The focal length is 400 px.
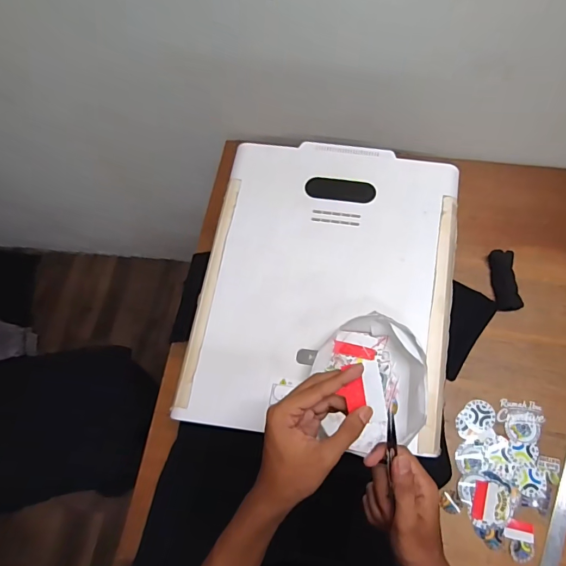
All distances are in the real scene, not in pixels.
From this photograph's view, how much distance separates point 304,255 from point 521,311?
45.2 cm

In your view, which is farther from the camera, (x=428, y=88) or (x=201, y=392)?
(x=428, y=88)

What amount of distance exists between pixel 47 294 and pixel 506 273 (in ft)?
5.938

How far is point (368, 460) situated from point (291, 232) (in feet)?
1.393

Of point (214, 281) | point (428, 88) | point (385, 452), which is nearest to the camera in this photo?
point (385, 452)

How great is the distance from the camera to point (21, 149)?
171.3 centimetres

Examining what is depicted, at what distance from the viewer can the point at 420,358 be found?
0.529 meters

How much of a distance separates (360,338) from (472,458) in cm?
32.3

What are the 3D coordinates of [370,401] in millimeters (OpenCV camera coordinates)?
(88, 119, 377)

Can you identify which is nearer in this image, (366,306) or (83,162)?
(366,306)

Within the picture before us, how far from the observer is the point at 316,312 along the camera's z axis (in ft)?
2.102

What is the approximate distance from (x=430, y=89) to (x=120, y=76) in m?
1.268

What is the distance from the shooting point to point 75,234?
6.536 ft

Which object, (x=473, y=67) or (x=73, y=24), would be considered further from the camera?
(x=73, y=24)

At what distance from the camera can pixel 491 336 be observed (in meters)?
0.734

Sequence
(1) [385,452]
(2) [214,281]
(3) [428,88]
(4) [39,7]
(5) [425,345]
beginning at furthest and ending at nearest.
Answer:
(4) [39,7] > (3) [428,88] > (2) [214,281] > (5) [425,345] > (1) [385,452]

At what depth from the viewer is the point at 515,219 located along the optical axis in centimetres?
84.8

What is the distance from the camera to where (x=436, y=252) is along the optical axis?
64.0cm

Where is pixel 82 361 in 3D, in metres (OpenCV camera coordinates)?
(-0.533, 0.221, 1.146)

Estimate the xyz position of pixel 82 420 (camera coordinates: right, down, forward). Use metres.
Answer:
(-0.530, 0.375, 1.114)

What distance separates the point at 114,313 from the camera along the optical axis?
1824 millimetres

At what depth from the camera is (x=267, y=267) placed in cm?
68.8

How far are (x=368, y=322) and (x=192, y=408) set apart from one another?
29.8 centimetres
